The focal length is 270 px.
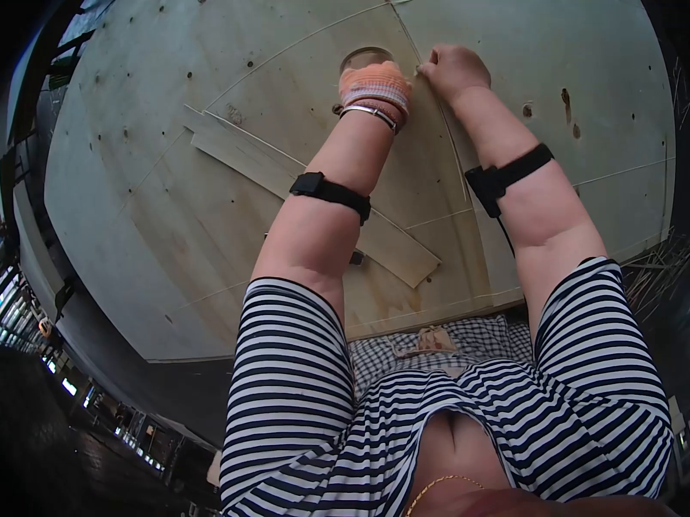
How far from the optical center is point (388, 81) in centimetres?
26.9

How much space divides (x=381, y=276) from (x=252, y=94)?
43.4cm

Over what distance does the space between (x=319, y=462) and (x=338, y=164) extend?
0.835 ft

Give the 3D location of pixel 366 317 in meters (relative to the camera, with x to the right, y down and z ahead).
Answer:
(0.049, 0.138, 0.614)

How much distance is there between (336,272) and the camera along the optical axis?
269mm

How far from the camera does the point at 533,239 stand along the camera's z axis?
213 mm

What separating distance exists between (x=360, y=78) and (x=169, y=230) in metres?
0.60

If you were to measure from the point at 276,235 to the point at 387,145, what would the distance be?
156mm

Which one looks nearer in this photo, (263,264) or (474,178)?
(263,264)

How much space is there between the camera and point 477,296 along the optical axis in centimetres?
51.5

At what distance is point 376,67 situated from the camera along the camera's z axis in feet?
0.92

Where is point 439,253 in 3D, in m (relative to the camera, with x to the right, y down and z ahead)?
(0.179, -0.010, 0.482)

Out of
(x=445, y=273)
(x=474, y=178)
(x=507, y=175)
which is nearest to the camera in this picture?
(x=507, y=175)

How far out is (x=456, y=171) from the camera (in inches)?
15.43

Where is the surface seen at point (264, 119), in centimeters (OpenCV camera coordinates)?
(-14.6, -24.2, 40.4)

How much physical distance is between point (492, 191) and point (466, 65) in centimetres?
16.9

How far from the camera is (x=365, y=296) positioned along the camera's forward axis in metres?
0.58

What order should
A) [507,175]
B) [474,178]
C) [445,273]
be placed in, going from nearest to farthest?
[507,175], [474,178], [445,273]

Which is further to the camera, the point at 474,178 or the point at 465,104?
the point at 474,178

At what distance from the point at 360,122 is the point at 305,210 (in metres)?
0.12

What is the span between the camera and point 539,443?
11.8 centimetres

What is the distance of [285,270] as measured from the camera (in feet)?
0.76
